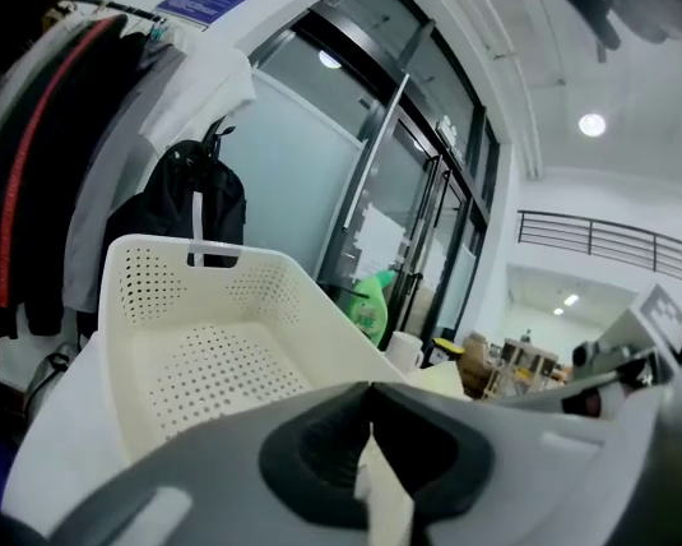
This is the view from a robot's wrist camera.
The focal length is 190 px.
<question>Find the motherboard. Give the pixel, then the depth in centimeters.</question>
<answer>I'd need a view that shows the motherboard, and this one doesn't.</answer>
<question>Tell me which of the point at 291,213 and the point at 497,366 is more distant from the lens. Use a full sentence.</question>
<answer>Seen from the camera, of the point at 291,213 and the point at 497,366 the further one is the point at 497,366.</answer>
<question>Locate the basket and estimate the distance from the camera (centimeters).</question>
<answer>291,331, 32.1 cm</answer>
